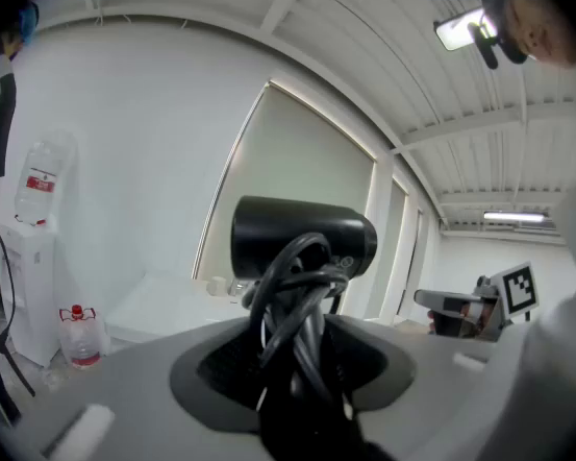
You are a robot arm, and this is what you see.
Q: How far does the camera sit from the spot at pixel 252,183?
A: Depth: 111 centimetres.
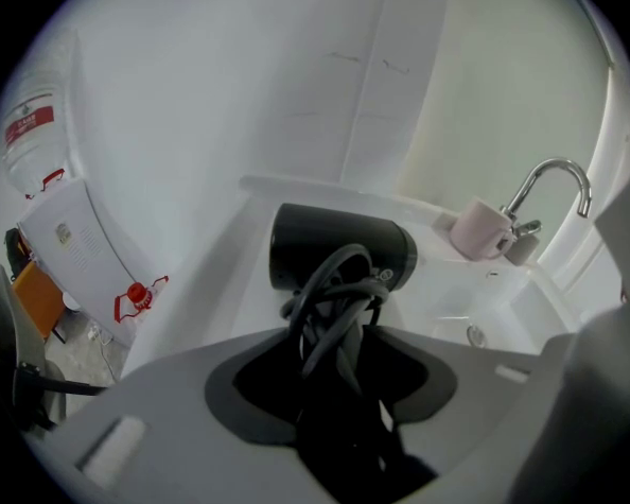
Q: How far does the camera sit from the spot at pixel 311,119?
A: Depth: 20 centimetres.
